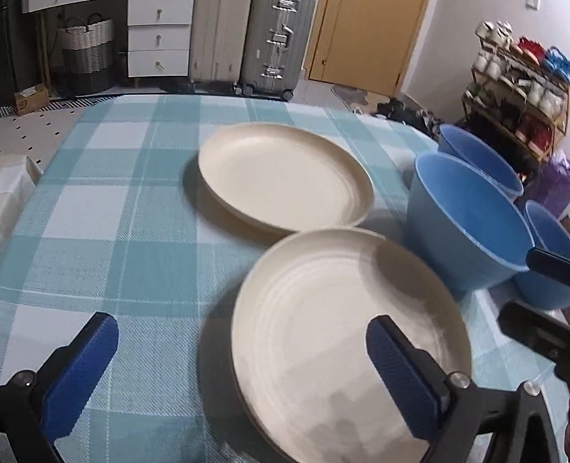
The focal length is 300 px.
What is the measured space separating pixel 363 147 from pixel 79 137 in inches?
18.34

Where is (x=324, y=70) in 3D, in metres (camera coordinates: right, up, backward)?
(0.449, 1.619, -2.687)

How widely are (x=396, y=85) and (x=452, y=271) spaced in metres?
3.422

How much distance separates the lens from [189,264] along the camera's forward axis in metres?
0.247

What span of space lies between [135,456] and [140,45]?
2085mm

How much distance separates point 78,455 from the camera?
0.118m

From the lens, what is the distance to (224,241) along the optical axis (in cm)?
27.6

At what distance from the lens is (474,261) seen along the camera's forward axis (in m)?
0.229

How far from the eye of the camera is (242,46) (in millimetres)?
1686

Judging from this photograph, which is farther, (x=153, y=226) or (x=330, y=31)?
(x=330, y=31)

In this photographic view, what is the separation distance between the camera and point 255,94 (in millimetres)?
2000

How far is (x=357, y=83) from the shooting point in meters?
2.866

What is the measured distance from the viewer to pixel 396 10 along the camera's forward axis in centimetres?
226.0

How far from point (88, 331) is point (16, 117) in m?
2.272

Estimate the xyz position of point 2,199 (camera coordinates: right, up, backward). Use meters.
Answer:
(-0.481, 0.055, -0.335)

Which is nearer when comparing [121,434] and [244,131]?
[121,434]

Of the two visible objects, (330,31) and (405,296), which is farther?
(330,31)
